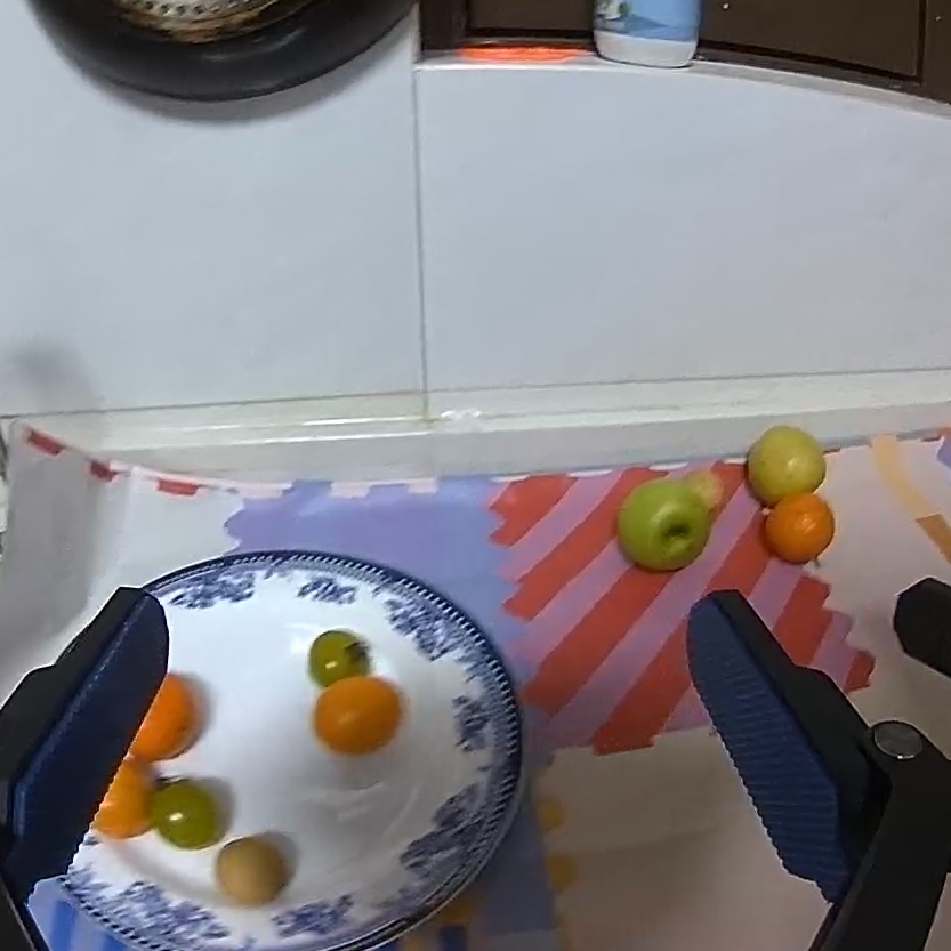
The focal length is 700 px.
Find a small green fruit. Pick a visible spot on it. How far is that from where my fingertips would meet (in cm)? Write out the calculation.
Where the fingertips would meet: pixel (426, 586), depth ≈ 13.1 cm
Small green fruit: pixel (666, 522), depth ≈ 33.7 cm
Ahead = object depth − fingertip depth = 33.7 − 13.1 = 20.6 cm
Right of the fingertips ≈ 12.0 cm
Down from the fingertips ≈ 2.5 cm
Total distance = √(ahead² + right² + down²) = √(20.6² + 12.0² + 2.5²) = 24.0 cm
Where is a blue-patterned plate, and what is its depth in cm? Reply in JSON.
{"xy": [393, 830], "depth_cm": 22.9}
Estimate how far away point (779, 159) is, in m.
0.35
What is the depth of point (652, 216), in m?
0.36
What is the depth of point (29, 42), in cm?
29.2
